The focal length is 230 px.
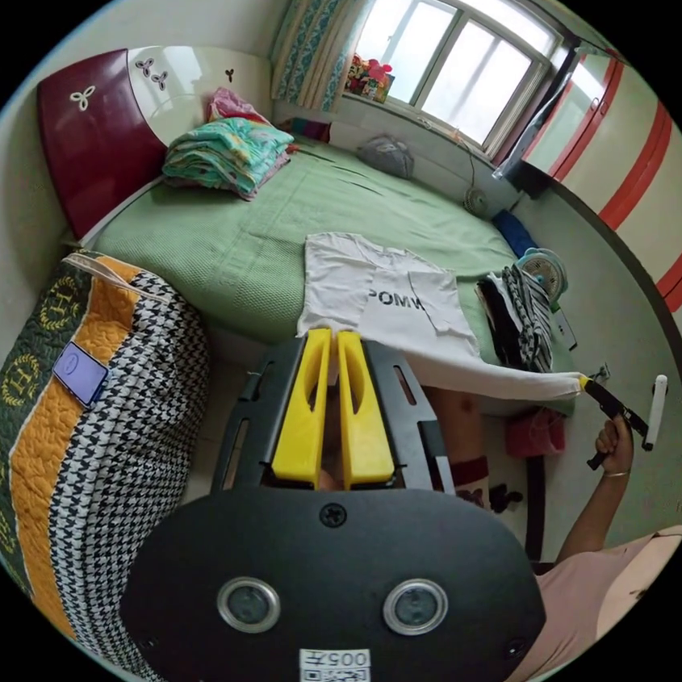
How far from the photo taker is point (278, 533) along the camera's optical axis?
0.042 m

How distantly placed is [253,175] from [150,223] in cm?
37.3

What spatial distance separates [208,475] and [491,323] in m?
1.120

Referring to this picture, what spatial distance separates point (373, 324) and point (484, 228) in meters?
1.507

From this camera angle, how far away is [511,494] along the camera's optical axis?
906 millimetres

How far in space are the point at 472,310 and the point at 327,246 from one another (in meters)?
0.532

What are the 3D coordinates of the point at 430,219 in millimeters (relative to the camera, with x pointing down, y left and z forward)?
(-650, -478, 1061)

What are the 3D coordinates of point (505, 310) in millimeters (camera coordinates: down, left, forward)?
(-104, -548, 638)

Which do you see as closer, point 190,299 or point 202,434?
point 190,299

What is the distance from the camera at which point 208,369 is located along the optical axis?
0.636m

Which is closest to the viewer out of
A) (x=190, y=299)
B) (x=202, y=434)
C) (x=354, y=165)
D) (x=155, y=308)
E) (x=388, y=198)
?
(x=155, y=308)

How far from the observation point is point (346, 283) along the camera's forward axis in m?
0.590

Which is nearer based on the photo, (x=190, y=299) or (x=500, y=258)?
(x=190, y=299)

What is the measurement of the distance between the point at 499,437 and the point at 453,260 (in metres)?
1.047

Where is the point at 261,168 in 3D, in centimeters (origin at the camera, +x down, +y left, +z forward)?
(-62.3, 28.5, 65.1)

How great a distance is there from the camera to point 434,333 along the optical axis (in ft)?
1.974

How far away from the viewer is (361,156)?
4.167ft

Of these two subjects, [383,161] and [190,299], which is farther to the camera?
[383,161]

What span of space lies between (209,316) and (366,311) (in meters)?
0.405

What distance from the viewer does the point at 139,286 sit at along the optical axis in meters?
0.381

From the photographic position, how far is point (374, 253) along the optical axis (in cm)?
68.6

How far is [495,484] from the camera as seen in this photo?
0.936m

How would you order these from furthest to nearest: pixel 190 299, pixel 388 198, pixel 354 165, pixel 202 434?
pixel 354 165, pixel 388 198, pixel 202 434, pixel 190 299
